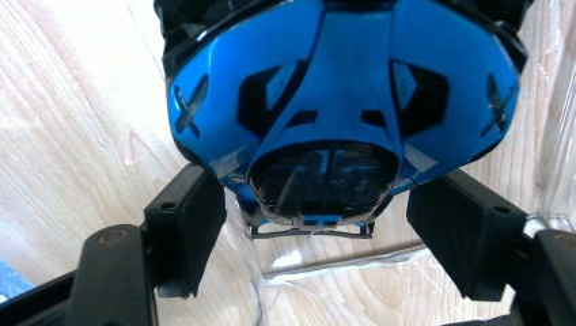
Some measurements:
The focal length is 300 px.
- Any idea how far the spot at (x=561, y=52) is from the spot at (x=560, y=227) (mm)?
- About 128 mm apart.
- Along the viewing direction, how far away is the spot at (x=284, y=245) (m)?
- Maybe 0.201 m.
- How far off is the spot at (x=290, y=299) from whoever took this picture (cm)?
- 23.3 cm from the camera.
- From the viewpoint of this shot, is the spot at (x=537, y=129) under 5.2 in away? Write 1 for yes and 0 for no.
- 0
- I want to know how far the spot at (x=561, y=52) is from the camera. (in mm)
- I'd estimate 143 mm.
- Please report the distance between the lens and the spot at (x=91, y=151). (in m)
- Looks like 0.158 m.
